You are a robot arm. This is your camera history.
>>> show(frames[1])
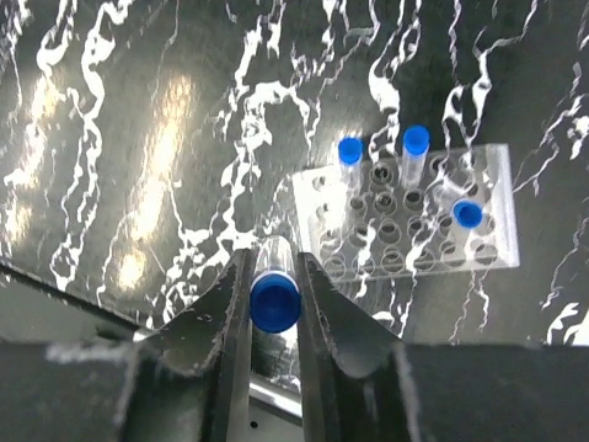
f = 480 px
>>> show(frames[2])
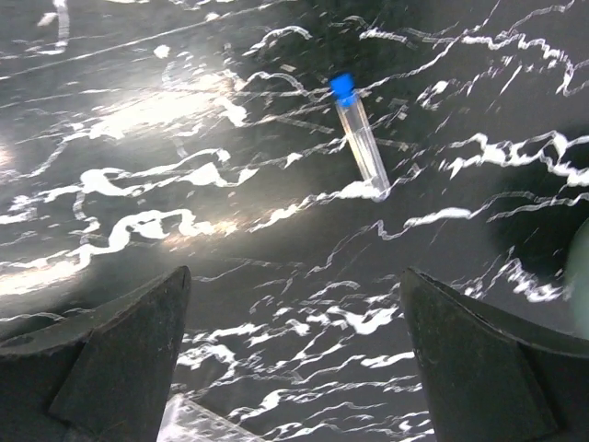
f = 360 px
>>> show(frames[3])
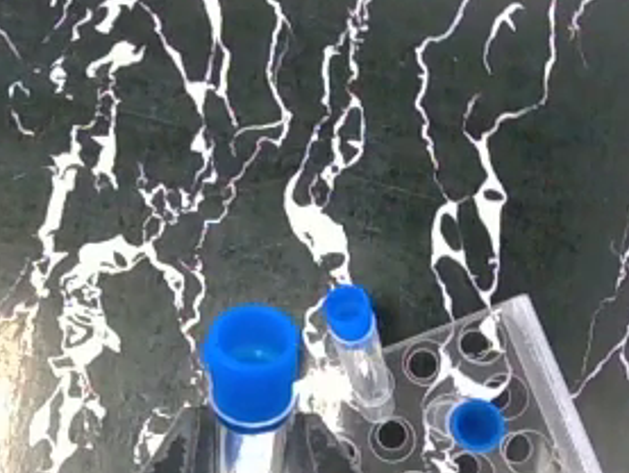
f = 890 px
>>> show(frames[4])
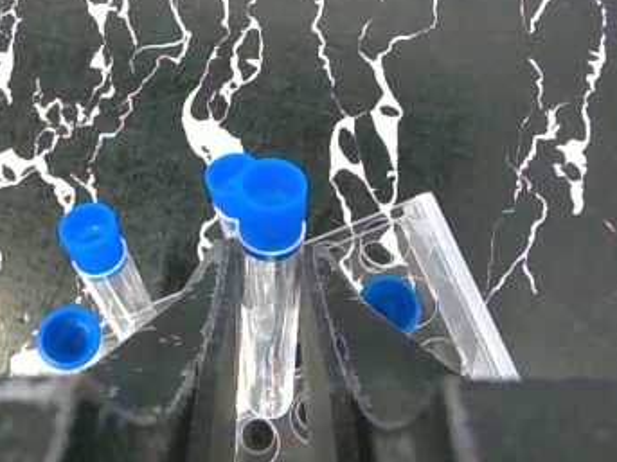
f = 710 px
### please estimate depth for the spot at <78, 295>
About 24.1 cm.

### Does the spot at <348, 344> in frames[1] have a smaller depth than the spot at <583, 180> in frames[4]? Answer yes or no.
Yes.

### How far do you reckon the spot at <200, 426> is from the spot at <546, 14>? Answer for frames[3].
About 25.3 cm.

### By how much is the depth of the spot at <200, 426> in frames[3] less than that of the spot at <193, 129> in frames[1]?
22.7 cm.

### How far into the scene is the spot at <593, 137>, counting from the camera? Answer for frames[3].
About 32.7 cm.

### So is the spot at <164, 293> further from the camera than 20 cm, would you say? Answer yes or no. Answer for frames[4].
Yes.

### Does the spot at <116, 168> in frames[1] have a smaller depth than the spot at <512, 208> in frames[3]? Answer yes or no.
No.

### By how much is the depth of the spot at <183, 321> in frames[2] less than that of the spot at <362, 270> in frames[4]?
10.3 cm.

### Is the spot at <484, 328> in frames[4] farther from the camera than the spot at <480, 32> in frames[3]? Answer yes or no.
No.

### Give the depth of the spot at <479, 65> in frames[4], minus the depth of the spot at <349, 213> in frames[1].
-7.1 cm.

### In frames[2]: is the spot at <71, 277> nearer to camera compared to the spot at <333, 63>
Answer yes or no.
No.

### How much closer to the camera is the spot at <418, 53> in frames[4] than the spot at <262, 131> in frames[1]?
8.9 cm.

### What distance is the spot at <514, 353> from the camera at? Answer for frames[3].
About 31.4 cm.

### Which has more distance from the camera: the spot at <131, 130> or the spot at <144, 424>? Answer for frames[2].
The spot at <131, 130>.

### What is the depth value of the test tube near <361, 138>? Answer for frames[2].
About 24.2 cm.

